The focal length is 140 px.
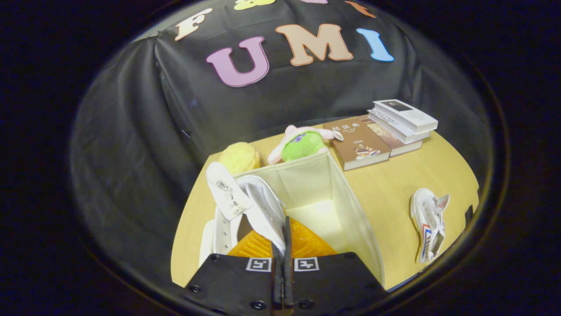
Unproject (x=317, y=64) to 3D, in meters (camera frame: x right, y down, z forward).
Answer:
(0.160, -0.528, 0.499)

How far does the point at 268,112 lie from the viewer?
2.211 ft

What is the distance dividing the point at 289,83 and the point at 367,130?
0.422 metres

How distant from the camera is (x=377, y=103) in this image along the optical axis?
47.3 centimetres

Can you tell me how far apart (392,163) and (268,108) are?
0.598 m

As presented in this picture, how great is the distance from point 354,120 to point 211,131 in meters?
0.732

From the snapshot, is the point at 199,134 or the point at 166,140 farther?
the point at 199,134

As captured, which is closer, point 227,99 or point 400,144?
point 400,144

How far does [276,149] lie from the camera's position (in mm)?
445

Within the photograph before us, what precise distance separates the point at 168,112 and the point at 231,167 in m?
0.582

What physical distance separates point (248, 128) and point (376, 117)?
0.622 metres

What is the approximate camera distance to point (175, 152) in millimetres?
637

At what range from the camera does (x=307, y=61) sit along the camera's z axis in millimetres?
492

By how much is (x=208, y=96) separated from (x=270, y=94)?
316mm

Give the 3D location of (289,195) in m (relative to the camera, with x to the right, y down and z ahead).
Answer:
(0.012, 0.075, 0.289)

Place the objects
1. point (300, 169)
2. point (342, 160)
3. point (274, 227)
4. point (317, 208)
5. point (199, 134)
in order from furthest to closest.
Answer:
point (199, 134) > point (342, 160) > point (317, 208) > point (300, 169) > point (274, 227)

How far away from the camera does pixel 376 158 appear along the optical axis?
36.1cm

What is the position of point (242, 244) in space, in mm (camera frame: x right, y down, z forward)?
(-32, 73, 93)

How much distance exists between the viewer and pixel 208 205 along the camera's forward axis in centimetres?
42.2

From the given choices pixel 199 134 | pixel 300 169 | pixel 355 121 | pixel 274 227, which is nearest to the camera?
pixel 274 227

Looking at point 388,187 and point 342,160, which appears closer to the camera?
point 388,187

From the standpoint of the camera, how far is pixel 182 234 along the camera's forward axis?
1.098ft

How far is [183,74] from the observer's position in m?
0.456
